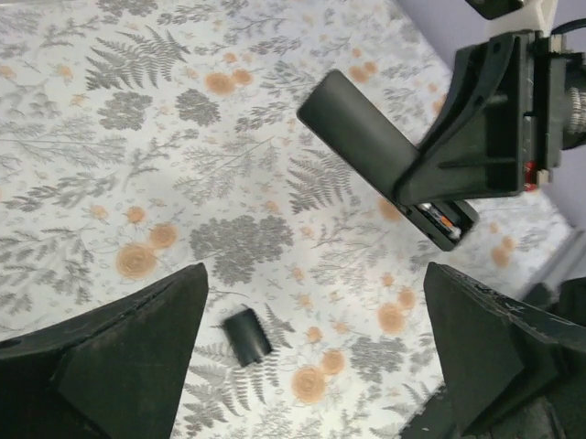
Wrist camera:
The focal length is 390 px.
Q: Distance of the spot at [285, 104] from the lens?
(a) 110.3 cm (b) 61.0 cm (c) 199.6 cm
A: (b)
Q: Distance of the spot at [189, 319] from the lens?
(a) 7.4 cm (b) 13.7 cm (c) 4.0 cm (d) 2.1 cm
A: (b)
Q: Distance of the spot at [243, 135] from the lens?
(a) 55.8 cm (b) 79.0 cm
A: (a)
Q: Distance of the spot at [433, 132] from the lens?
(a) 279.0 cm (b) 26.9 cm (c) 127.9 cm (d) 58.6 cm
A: (b)
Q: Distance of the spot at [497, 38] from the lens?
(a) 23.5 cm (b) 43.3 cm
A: (a)
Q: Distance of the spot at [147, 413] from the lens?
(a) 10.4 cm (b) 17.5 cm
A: (a)
